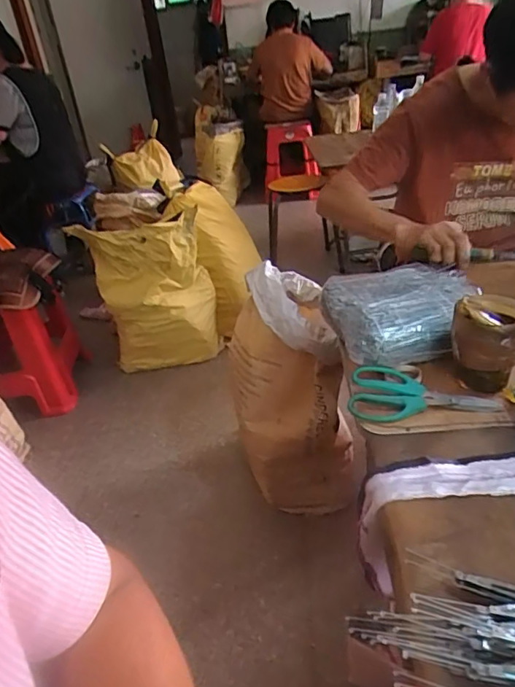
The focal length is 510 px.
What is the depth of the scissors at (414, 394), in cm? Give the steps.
Opposite edges: (348, 403), (502, 403)
True span across the view ≈ 20.1 cm
Apparent span = 502 − 348 = 154 px
Distance = focal length × true span ÷ apparent span = 510 × 20.1 ÷ 154 = 66.6 cm
